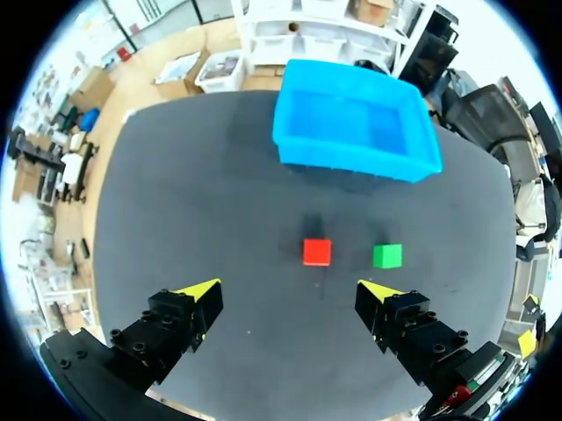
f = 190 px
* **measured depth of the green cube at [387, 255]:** 20.8 centimeters.
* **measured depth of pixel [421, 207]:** 24.7 centimeters.
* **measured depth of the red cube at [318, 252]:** 21.0 centimeters.
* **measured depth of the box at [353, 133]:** 26.4 centimeters.
